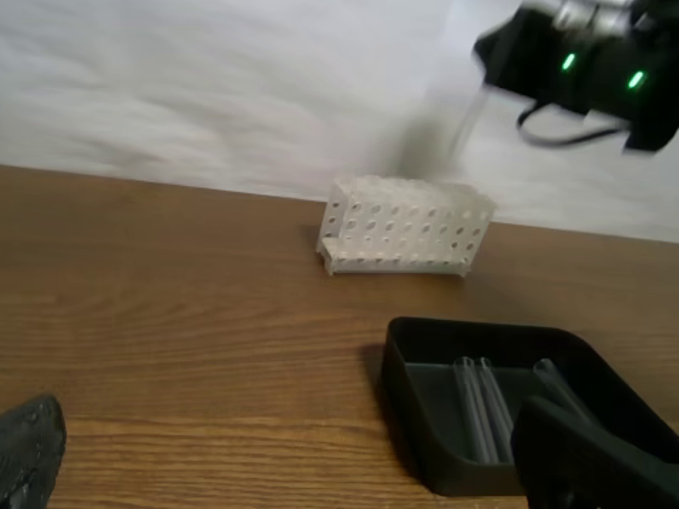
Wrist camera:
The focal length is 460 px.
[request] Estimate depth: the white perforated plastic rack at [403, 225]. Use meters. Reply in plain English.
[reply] Along the camera's viewing axis, the white perforated plastic rack at [403, 225] is 0.492 meters out.
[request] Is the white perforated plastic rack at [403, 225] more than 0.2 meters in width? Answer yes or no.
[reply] No
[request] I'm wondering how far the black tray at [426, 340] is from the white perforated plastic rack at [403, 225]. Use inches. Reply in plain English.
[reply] The distance from the white perforated plastic rack at [403, 225] to the black tray at [426, 340] is 6.0 inches.
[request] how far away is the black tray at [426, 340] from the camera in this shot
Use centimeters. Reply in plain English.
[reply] Along the camera's viewing axis, the black tray at [426, 340] is 38.0 centimeters out.
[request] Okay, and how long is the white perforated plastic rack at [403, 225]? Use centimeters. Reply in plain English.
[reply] The actual length of the white perforated plastic rack at [403, 225] is close to 18.1 centimeters.
